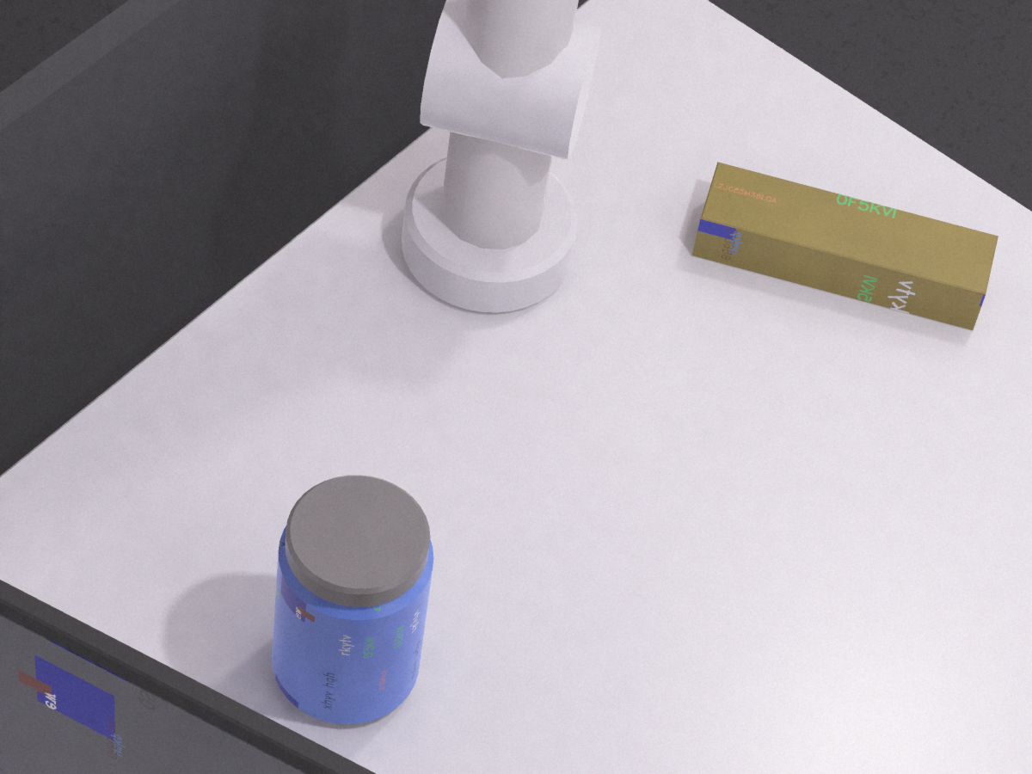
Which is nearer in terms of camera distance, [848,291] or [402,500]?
[402,500]

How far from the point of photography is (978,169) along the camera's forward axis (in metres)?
2.836

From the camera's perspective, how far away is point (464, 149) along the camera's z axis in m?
1.615

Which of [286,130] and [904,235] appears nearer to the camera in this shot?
[904,235]

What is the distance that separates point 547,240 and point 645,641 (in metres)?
0.251

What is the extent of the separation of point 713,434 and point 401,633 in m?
0.273

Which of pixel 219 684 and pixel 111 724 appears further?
pixel 219 684

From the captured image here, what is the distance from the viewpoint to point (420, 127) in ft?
6.553

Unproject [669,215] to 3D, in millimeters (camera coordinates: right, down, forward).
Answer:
(90, -101, 1742)

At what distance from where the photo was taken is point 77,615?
153.5cm

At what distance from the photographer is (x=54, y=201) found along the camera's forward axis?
166.4 centimetres

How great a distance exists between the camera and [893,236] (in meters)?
1.702

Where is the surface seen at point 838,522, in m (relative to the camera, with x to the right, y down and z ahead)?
(0.176, 0.074, 1.619)

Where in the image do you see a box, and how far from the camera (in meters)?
[845, 246], 1.694 meters

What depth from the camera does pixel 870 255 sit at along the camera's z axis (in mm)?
1692

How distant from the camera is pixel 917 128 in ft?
9.385

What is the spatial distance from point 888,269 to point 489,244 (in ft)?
0.753

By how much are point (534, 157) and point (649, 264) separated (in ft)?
0.444
